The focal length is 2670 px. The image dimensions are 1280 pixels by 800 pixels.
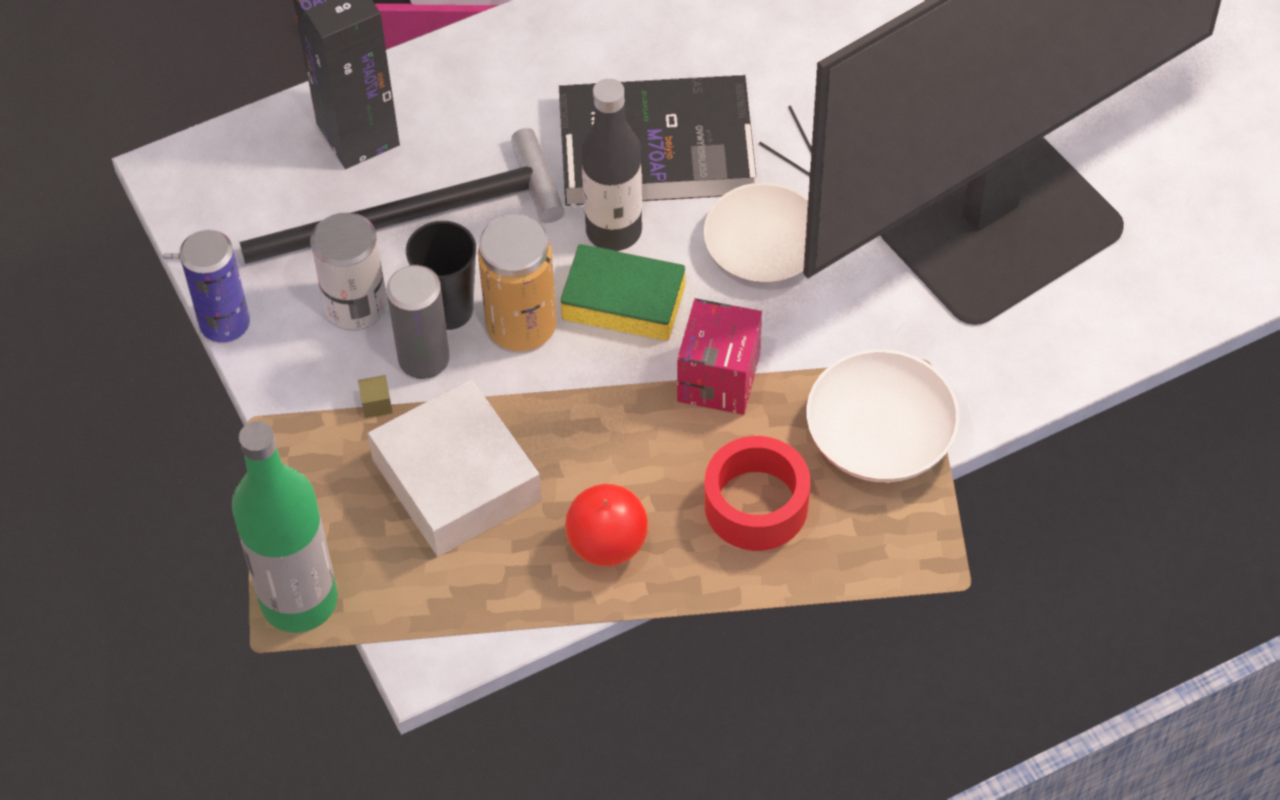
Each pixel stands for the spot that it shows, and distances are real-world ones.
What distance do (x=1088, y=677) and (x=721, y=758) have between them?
460 mm

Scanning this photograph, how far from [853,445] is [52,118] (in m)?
1.550

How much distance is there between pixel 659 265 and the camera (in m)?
2.745

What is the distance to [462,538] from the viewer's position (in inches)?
102.58

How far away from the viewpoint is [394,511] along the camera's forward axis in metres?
2.635

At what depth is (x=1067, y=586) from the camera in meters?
3.317

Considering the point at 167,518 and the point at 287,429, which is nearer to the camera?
the point at 287,429

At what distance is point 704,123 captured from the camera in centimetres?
284.7

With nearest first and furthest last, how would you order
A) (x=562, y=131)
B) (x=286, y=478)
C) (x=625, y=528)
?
(x=286, y=478)
(x=625, y=528)
(x=562, y=131)

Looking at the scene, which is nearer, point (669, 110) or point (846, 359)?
point (846, 359)

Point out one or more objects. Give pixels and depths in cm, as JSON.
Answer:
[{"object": "cup", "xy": [448, 264], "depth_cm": 273.8}, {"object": "bottle", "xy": [282, 537], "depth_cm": 240.9}]

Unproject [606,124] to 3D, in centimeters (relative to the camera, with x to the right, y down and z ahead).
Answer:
(-3.3, -27.2, 264.1)

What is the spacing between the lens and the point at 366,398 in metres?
2.671

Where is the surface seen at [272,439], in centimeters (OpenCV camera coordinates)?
(-32.0, 3.4, 232.8)

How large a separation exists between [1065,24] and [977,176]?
19.5 cm

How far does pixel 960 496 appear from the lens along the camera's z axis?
3.387 meters

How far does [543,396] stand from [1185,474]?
3.475 feet

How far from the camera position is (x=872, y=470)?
104.05 inches
